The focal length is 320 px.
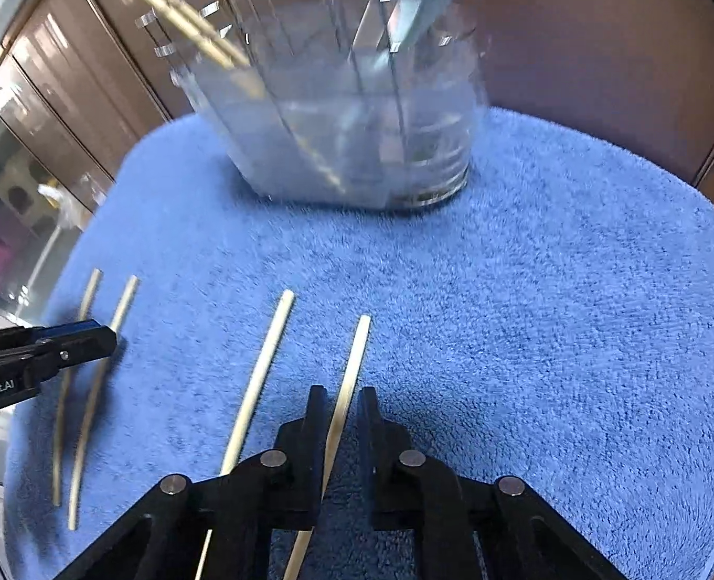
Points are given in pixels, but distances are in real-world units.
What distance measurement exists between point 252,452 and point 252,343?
5.4 cm

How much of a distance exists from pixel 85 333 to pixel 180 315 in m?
0.062

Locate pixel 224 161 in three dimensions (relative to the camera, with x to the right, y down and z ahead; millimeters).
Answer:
(-103, -104, 226)

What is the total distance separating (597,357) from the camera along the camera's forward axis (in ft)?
0.394

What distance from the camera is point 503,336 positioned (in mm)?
133

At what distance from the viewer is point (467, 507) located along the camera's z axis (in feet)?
0.199

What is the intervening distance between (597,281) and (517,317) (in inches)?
2.20

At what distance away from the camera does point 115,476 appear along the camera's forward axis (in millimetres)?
127

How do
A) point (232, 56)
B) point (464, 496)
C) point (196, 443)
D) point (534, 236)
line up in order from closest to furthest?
point (464, 496), point (232, 56), point (196, 443), point (534, 236)

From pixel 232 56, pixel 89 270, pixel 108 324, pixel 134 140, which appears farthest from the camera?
pixel 134 140

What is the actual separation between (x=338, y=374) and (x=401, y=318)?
38mm

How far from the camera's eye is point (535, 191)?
16.5cm

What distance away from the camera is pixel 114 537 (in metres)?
0.036

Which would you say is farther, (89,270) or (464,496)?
(89,270)

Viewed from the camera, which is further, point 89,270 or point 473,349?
point 89,270

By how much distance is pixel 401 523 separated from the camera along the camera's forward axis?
0.197ft

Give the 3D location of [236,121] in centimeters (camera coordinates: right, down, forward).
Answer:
(-5.9, -8.6, 13.9)

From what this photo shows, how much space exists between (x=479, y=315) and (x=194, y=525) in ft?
0.439

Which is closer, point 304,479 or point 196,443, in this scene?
point 304,479

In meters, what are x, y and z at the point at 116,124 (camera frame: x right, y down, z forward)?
(-0.335, -0.246, 0.321)

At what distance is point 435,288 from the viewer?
149mm

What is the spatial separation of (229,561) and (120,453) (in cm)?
15.8

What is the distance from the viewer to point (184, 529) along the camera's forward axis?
0.158 feet
